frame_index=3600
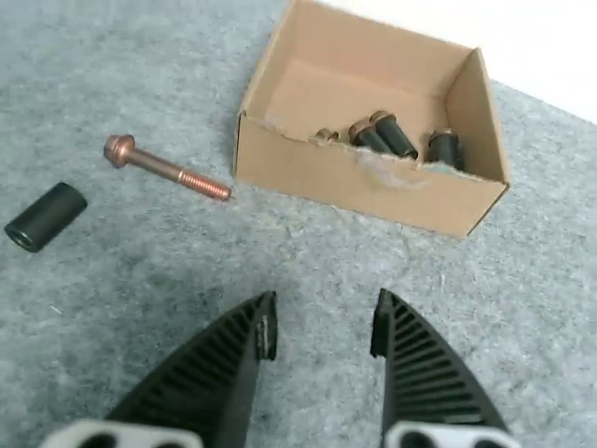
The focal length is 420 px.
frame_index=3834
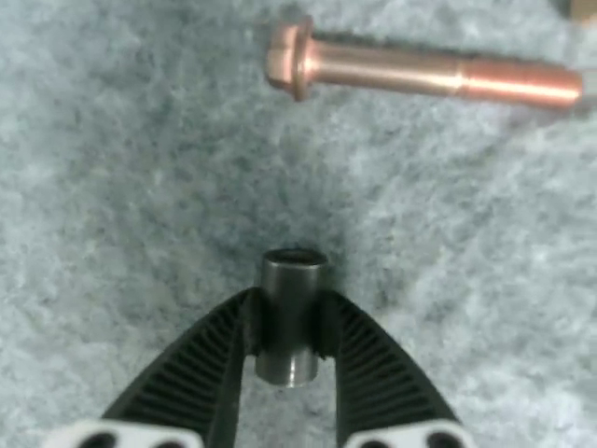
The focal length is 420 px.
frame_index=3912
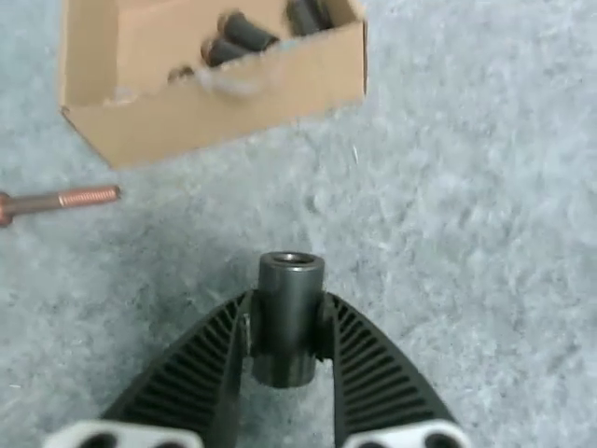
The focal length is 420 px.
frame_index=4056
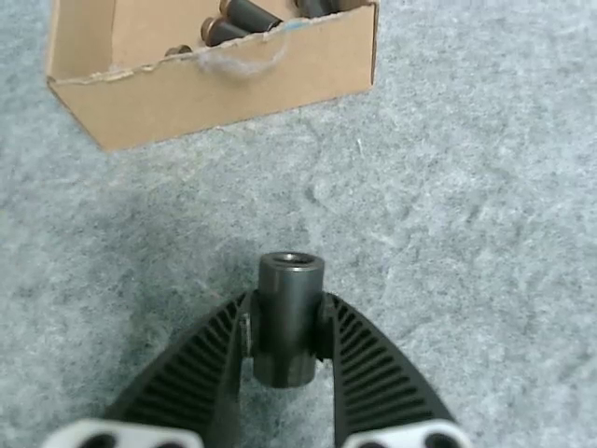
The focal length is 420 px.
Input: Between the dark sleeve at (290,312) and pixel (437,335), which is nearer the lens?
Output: Should be the dark sleeve at (290,312).
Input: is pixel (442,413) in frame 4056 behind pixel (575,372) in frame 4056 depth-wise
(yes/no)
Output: No.
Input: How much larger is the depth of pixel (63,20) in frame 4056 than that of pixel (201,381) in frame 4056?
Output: by 12.0 cm
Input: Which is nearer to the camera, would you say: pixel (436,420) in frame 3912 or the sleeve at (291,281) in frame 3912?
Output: It looks like pixel (436,420) in frame 3912 is nearer.
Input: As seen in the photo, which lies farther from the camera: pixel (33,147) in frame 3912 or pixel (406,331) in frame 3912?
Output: Pixel (33,147) in frame 3912, it's more distant.
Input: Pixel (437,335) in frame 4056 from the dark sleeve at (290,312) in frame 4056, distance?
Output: Around 7.2 cm.
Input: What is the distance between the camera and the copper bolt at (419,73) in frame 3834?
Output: It's roughly 9.9 cm from the lens.
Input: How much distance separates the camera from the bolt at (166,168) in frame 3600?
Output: I'd estimate 24.0 cm.
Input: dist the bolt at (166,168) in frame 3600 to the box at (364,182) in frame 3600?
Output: I get 11.3 cm.
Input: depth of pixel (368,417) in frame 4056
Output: 8.1 cm.
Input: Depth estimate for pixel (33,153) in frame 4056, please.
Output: I'd estimate 23.2 cm.
